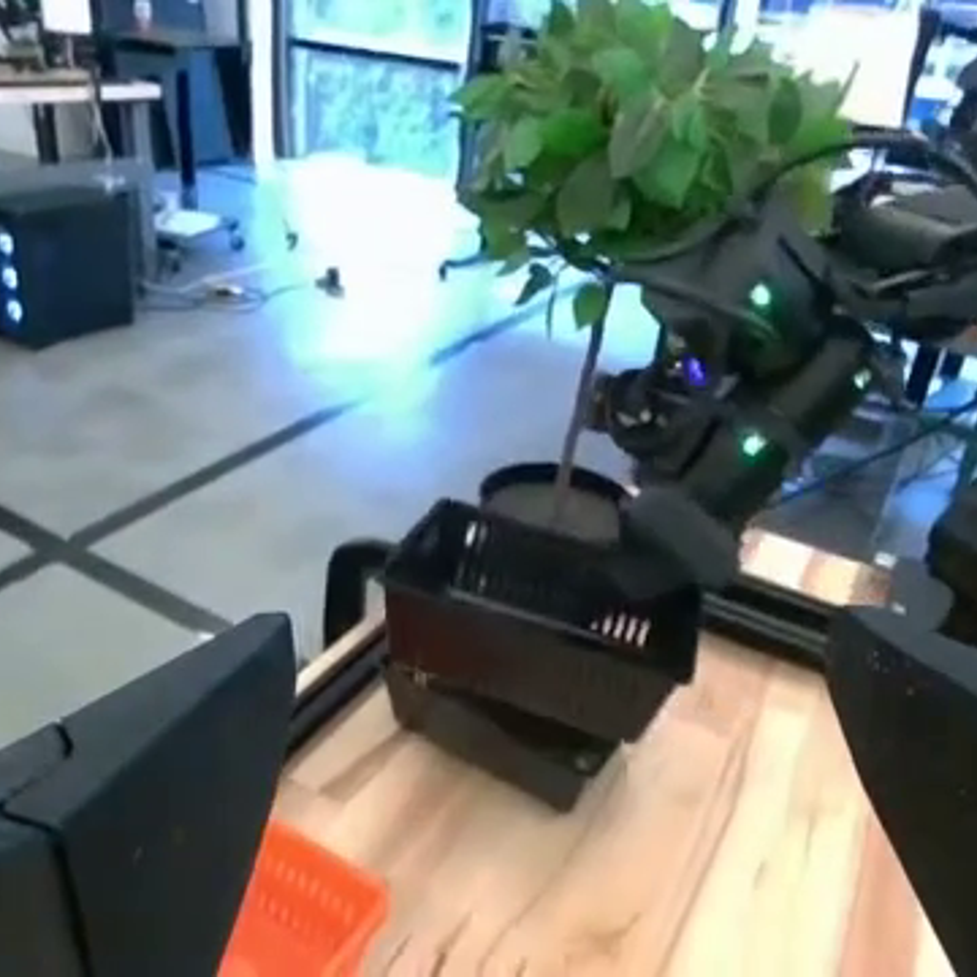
The orange basket located at column 313, row 913 is the target. How far do I shift sideways and vertically to align?
Answer: left 3.6 inches / down 10.8 inches
distance from fingertips to the black basket located at column 541, row 639?
Answer: about 14.4 inches
what's the forward distance to the orange basket located at column 313, row 913 from the fingertips along the gripper's axis
Answer: about 9.0 inches
